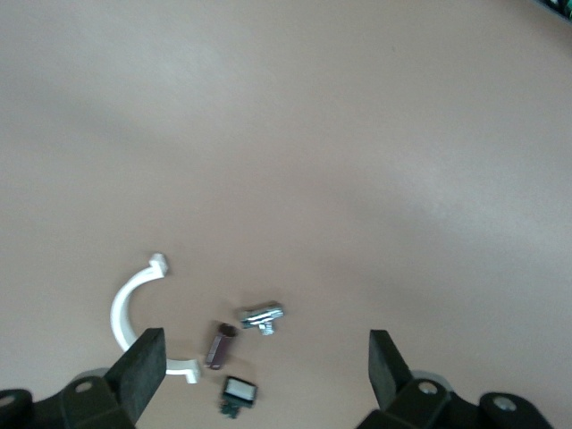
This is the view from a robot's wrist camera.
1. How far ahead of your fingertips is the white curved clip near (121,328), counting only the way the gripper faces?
32.1 centimeters
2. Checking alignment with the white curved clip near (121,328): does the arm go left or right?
Left
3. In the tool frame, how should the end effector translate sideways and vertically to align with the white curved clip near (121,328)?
Left by 23.0 centimeters, then down by 12.5 centimeters
